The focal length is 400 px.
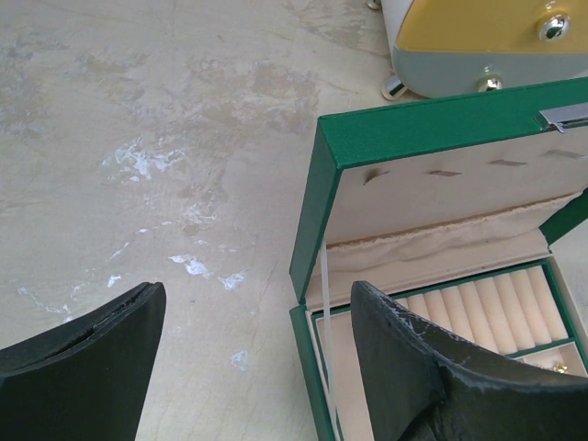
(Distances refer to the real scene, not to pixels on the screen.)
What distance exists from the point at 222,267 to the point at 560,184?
0.274 meters

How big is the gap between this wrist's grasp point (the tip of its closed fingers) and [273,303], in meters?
0.217

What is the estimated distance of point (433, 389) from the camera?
7.4cm

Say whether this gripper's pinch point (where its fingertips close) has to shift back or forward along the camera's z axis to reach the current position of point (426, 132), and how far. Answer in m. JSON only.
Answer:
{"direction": "forward", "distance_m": 0.024}

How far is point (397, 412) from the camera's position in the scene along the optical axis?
0.308 ft

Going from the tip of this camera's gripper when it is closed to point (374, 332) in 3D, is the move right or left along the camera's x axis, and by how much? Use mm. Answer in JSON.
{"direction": "right", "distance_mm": 37}

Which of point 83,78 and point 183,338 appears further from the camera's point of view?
point 83,78

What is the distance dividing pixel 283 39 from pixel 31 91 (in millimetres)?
270

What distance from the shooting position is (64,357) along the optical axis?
0.247ft

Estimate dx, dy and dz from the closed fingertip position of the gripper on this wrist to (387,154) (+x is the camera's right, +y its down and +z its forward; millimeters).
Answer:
(53, -54, 18)

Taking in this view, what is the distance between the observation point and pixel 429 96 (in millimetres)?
417

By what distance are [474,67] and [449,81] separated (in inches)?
1.01

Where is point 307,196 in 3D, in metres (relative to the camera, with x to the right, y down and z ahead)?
(0.007, -0.013, 0.218)

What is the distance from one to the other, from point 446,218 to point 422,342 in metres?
0.209

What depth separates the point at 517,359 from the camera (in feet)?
1.044

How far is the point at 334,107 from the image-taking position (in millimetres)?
428

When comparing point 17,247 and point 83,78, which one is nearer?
point 17,247

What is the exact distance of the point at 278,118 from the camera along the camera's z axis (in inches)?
16.29

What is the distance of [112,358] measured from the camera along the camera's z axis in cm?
9.7

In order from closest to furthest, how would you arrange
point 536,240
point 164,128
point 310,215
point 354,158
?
point 354,158 → point 310,215 → point 536,240 → point 164,128

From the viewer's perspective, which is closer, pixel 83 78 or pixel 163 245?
pixel 163 245

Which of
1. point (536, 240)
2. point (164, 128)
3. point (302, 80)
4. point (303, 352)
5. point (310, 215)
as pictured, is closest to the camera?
point (310, 215)

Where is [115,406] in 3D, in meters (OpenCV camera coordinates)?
(-0.047, 0.048, 0.099)

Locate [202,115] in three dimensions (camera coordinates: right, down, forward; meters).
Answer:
(-0.094, -0.108, 0.403)

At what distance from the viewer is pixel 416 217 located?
10.50 inches

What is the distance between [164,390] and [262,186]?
0.203m

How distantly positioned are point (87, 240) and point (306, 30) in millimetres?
326
